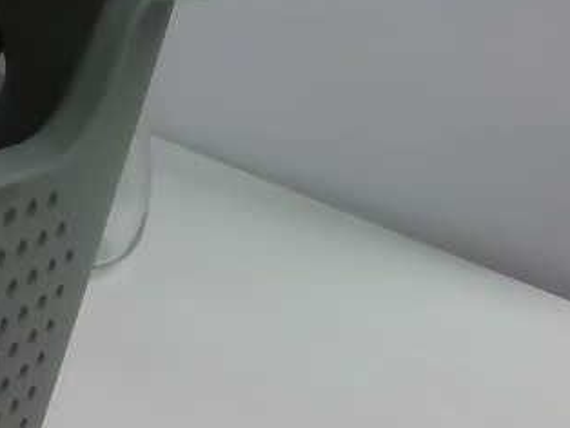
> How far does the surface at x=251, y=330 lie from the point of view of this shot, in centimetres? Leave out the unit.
57.8
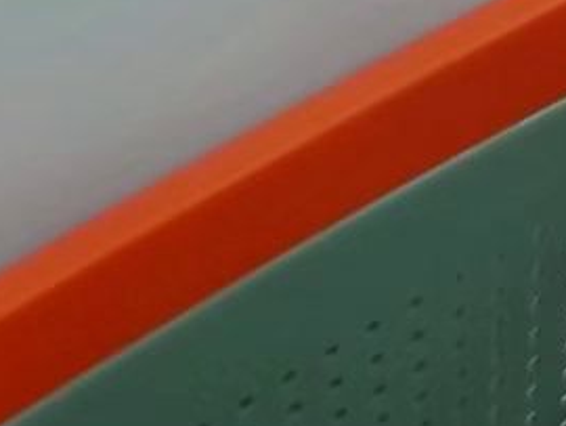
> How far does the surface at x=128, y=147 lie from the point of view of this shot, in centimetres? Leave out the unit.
22.9
